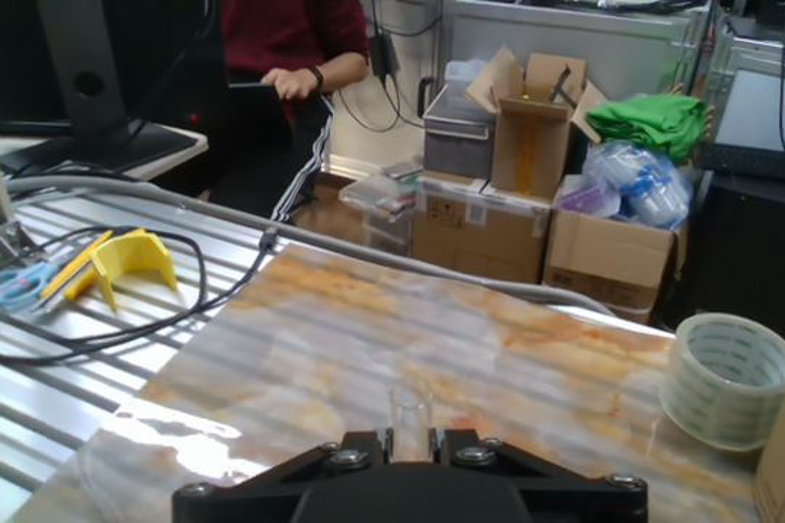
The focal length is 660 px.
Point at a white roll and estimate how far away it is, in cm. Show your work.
Pixel: (733, 361)
Opposite edges: (702, 438), (747, 320)
Apparent size = sqrt((747 - 702)**2 + (438 - 320)**2) = 126 px
Real size ~ 10.8 cm
Distance from the camera = focal length * real size / apparent size = 660 * 10.8 / 126 = 56.6 cm
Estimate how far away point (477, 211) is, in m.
1.817
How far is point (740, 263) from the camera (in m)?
1.670
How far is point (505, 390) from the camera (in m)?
0.557
